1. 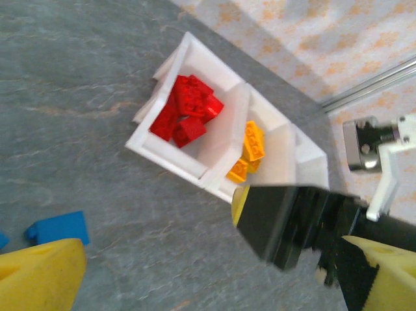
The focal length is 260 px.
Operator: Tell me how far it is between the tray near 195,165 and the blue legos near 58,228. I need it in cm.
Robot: That's roughly 16.7 cm.
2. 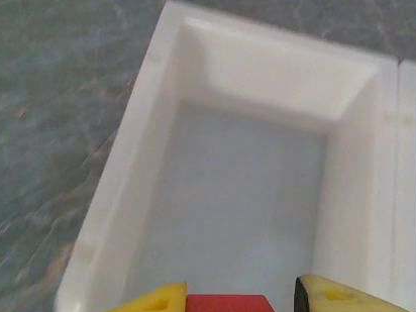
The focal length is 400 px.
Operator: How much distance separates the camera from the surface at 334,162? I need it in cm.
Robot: 23.1 cm from the camera.
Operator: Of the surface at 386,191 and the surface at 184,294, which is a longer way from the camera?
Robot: That's the surface at 386,191.
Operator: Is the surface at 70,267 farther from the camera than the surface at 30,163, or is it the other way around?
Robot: The surface at 30,163, it's more distant.
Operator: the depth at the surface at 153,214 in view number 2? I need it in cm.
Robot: Around 23.1 cm.
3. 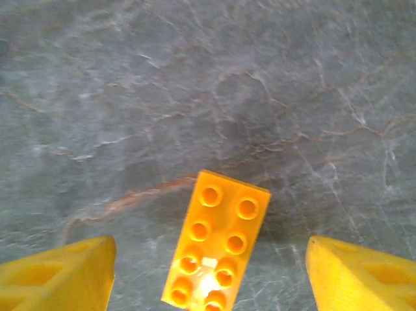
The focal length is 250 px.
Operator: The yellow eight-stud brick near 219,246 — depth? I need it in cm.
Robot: It's 11.0 cm away.
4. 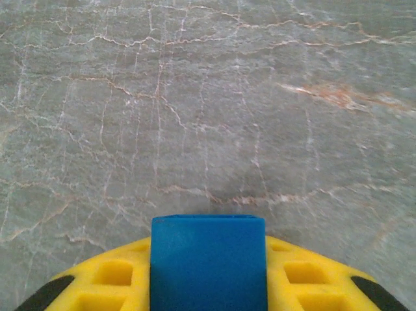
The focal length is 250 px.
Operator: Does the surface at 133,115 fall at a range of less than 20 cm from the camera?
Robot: Yes
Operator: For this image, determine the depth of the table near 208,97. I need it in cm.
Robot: 11.7 cm.
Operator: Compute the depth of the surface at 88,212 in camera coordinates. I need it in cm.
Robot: That's 11.3 cm.
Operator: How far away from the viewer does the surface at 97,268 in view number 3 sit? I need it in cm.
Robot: That's 8.0 cm.
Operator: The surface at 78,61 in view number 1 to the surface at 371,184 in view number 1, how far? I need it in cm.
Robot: It's about 76.3 cm.
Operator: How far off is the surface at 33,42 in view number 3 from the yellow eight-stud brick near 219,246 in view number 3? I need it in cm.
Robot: It comes to 13.8 cm.
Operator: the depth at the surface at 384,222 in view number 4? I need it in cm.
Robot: 9.9 cm, roughly.
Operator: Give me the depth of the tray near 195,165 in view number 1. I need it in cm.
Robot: I'd say 33.1 cm.
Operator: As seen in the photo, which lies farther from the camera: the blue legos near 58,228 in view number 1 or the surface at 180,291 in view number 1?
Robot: The surface at 180,291 in view number 1, by depth.
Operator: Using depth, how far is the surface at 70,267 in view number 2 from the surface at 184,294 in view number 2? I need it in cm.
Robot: About 7.6 cm, straight-line.
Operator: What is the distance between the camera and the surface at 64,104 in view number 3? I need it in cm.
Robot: It's roughly 12.9 cm from the lens.
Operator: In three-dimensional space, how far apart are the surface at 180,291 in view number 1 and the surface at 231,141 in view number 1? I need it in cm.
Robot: Around 19.6 cm.
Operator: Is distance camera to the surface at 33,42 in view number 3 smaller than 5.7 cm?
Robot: No
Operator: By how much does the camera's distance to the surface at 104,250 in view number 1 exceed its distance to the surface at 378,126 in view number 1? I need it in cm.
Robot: Around 8.6 cm, I think.
